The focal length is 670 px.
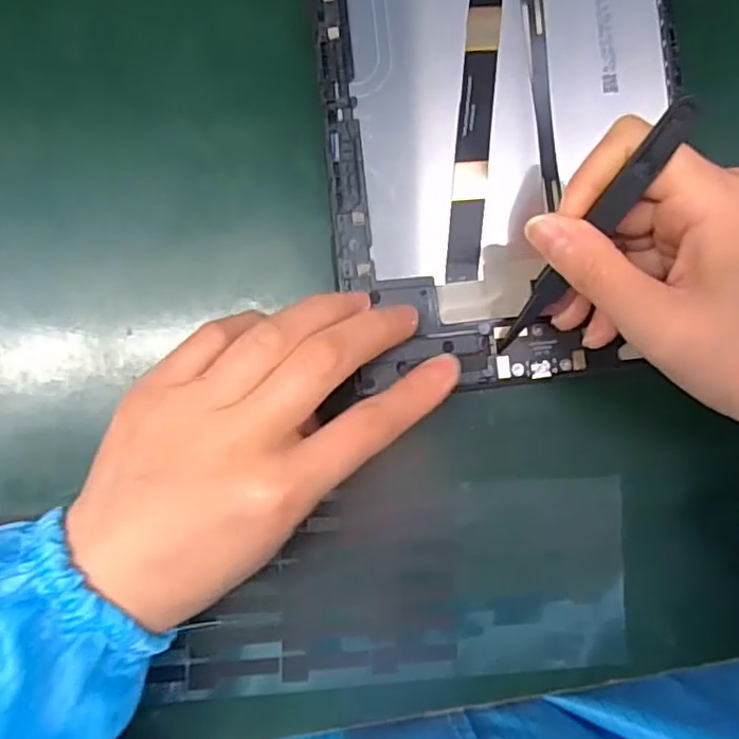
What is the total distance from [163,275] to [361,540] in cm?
14.0

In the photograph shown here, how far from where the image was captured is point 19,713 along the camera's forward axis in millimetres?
220

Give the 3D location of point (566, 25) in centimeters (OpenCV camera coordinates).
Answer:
(8.2, -14.3, 26.2)

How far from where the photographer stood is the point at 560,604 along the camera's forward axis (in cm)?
29.9

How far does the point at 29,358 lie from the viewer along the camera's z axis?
29.0 centimetres

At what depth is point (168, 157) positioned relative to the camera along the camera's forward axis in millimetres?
283

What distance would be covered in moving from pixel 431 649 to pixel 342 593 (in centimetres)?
4.5

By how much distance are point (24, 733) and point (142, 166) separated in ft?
0.658

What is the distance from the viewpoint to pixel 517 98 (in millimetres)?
265

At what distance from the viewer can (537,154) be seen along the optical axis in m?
0.266

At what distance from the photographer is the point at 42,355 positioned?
0.951 ft

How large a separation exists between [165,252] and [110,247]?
2.2 cm

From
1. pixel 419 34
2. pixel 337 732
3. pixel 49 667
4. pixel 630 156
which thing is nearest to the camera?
pixel 630 156

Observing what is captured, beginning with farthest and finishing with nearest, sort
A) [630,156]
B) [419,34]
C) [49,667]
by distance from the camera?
[419,34], [49,667], [630,156]

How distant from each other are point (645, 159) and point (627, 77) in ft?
0.297

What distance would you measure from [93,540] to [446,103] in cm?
20.7

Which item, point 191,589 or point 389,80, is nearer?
point 191,589

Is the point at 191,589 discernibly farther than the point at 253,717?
No

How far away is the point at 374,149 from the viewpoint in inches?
10.42

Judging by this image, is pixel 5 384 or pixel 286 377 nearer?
pixel 286 377

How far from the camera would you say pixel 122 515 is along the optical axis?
0.781 ft

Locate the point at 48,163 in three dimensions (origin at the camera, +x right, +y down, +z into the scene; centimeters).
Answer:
(-12.9, -8.5, 28.5)

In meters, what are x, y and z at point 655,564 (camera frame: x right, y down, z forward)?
(0.129, 0.087, 0.293)
